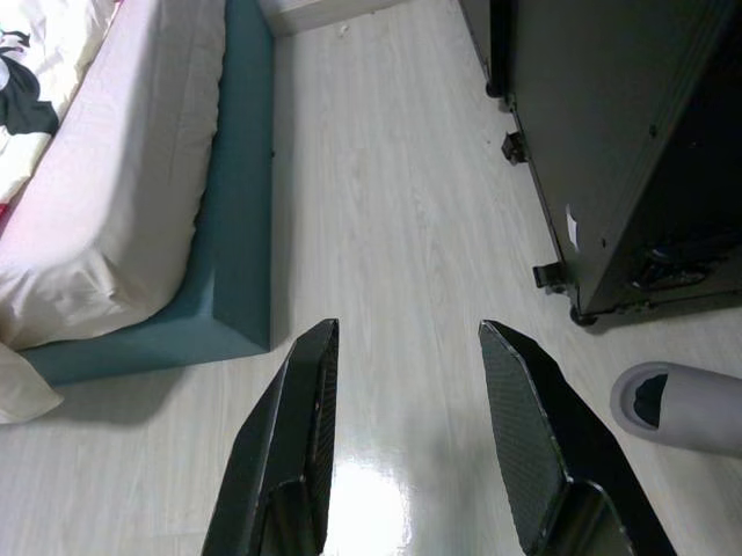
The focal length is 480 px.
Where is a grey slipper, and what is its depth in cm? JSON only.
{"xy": [678, 404], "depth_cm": 62.8}
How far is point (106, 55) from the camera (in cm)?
74.9
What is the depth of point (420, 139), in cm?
100.5
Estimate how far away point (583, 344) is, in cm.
73.2
